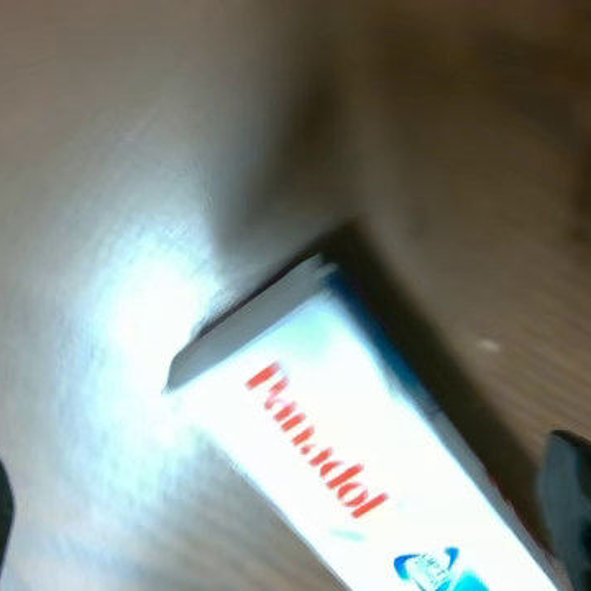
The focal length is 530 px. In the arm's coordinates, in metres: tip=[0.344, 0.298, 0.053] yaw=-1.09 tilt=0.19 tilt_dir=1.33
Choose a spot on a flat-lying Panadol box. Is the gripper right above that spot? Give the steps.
Flat-lying Panadol box: pixel (296, 386)
Spot straight below the gripper: (284, 386)
Offset right in the picture: about 0.003 m
Offset up in the picture: about 0.001 m
Picture right, in the arm's axes = (cos(yaw), sin(yaw)) = (cos(-1.09), sin(-1.09)) = (0.462, -0.887)
Picture up, in the arm's axes = (-sin(yaw), cos(yaw)) = (0.887, 0.462)
Move = offset right * picture right + offset up * picture up = 0.003 * (0.462, -0.887) + 0.001 * (0.887, 0.462) = (0.002, -0.002) m
Goal = tip + move = (0.344, 0.298) + (0.002, -0.002) = (0.346, 0.296) m
Length of the move = sqrt(0.002^2 + (-0.002)^2) = 0.003 m
Lined up (within 0.02 m)? 0.003 < 0.02, so yes
